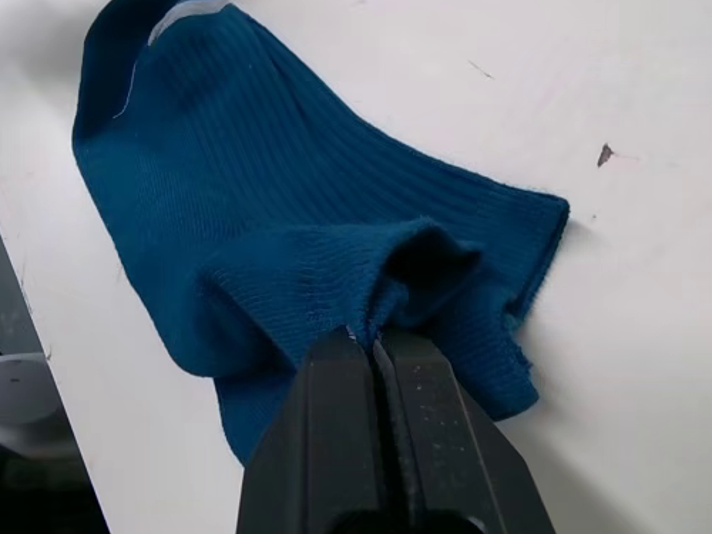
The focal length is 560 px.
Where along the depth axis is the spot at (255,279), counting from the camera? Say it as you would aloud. One hundred fourteen millimetres.
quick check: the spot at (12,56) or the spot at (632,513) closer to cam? The spot at (632,513).
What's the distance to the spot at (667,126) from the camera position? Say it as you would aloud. One hundred forty-four millimetres.
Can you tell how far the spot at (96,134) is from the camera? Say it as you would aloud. Two hundred fifteen millimetres.
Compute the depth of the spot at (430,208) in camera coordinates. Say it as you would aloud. One hundred fifty-one millimetres.
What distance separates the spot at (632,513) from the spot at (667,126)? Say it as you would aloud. Ninety-three millimetres.
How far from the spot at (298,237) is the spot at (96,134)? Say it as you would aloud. One hundred forty-two millimetres.
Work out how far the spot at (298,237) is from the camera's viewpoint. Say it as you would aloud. One hundred sixteen millimetres.
